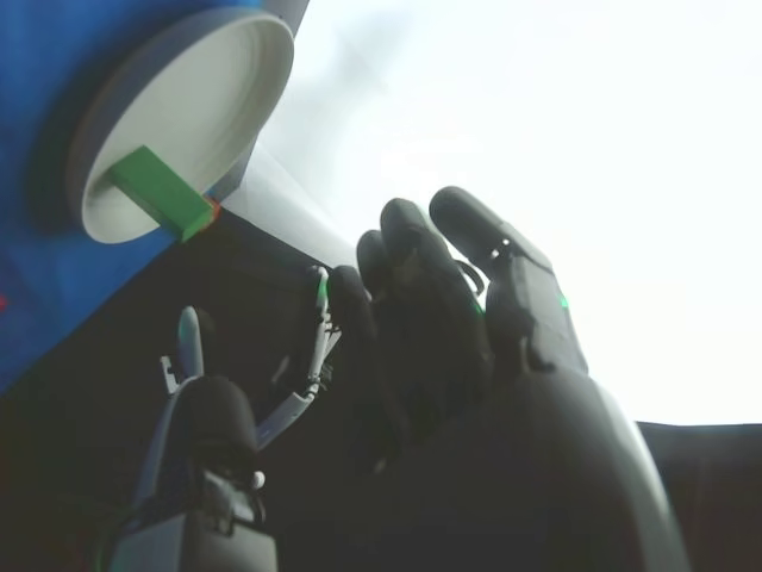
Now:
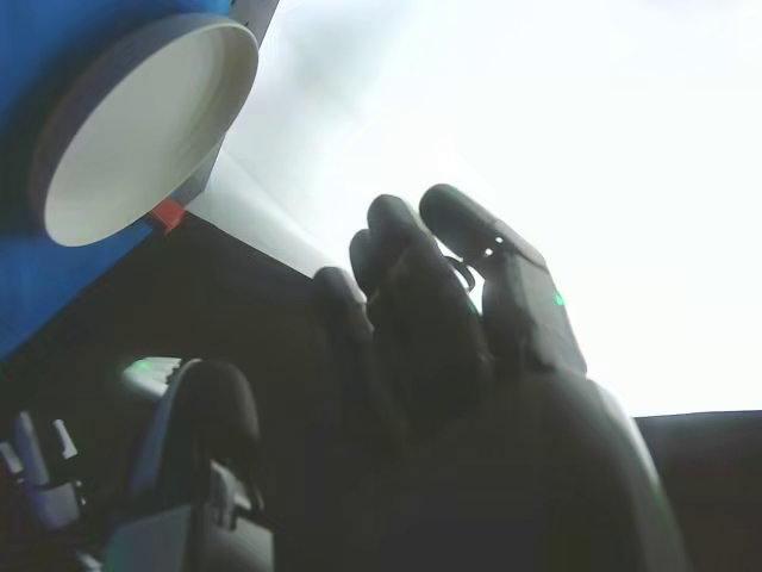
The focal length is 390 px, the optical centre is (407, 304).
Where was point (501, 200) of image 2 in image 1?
[543, 198]
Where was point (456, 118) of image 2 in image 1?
[497, 111]
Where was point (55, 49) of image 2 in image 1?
[88, 41]
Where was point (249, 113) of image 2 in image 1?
[284, 110]
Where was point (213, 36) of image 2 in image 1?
[249, 30]
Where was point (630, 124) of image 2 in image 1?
[689, 115]
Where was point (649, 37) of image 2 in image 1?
[715, 20]
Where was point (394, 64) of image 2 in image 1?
[433, 56]
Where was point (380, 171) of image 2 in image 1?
[415, 167]
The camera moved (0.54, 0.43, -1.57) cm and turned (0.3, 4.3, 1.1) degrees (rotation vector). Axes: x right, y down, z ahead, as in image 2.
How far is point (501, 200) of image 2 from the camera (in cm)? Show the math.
Match in image 1: (543, 198)
Lens distortion: small
Without the rotation = (543, 198) rotated by (-0.3, -4.3, -1.1) degrees = (509, 200)
Disparity in x = 509 - 501 = 8 px, too small to triangulate
Estimated depth ~ 49.3 cm
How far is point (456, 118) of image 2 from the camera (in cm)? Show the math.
Match in image 1: (497, 111)
Lens distortion: small
Without the rotation = (497, 111) rotated by (-0.3, -4.3, -1.1) degrees = (463, 115)
Disparity in x = 463 - 456 = 7 px, too small to triangulate
Estimated depth ~ 43.0 cm
